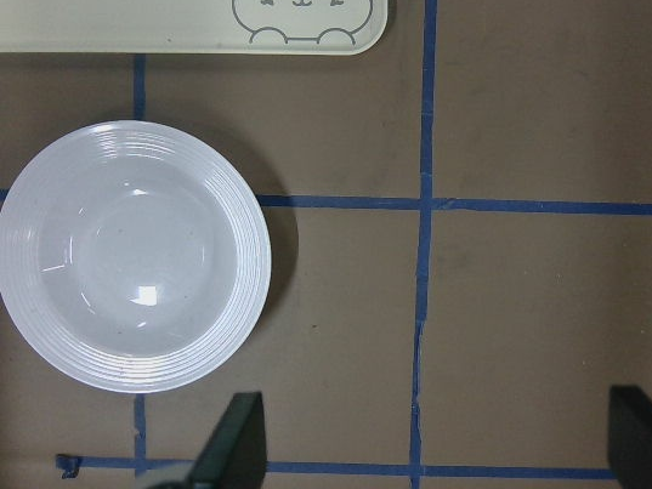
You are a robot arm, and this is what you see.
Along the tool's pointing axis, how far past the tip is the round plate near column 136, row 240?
32.4cm
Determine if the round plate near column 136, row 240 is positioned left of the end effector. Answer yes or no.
yes
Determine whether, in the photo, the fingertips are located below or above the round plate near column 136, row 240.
below
